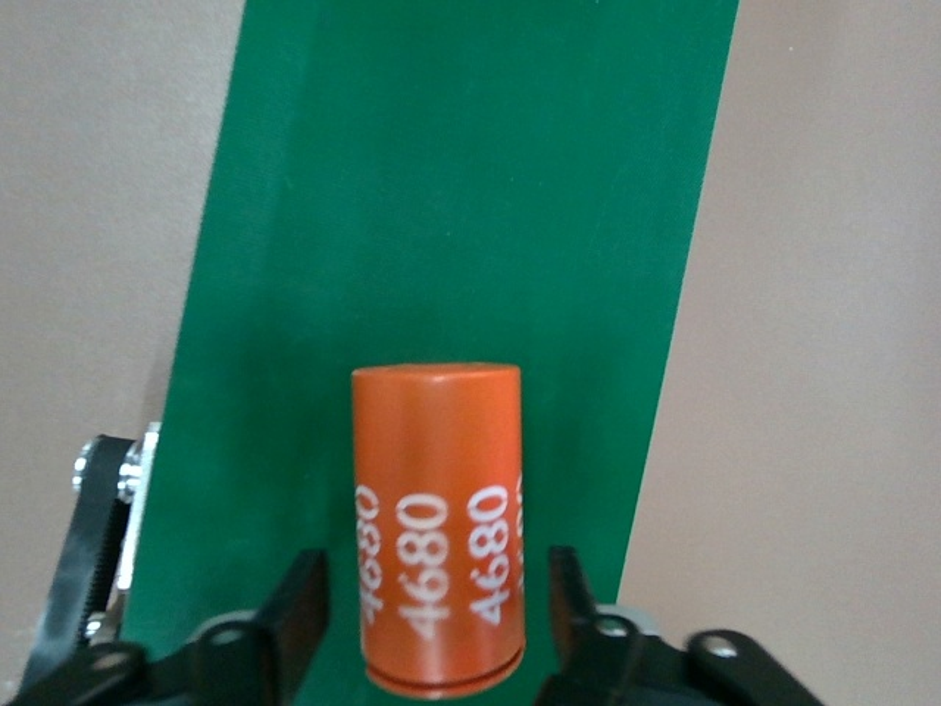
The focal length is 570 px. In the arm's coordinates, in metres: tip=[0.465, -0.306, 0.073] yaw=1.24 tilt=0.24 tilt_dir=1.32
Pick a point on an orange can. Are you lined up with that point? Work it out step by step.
Orange can: pixel (440, 531)
Spot straight below the gripper: (439, 574)
Error right in the image ≈ -0.006 m
Error up in the image ≈ 0.027 m
Image right, in the arm's axes = (cos(yaw), sin(yaw)) = (cos(1.24), sin(1.24)) = (0.325, 0.946)
Image up, in the arm's axes = (-sin(yaw), cos(yaw)) = (-0.946, 0.325)
Move = error right × image right + error up × image up = -0.006 × (0.325, 0.946) + 0.027 × (-0.946, 0.325) = (-0.027, 0.003) m
Target = tip + move = (0.465, -0.306) + (-0.027, 0.003) = (0.438, -0.303) m
Distance to move = √((-0.027)² + 0.003²) = 0.027 m
Lined up (within 0.02 m)? 0.027 ≥ 0.02, so no
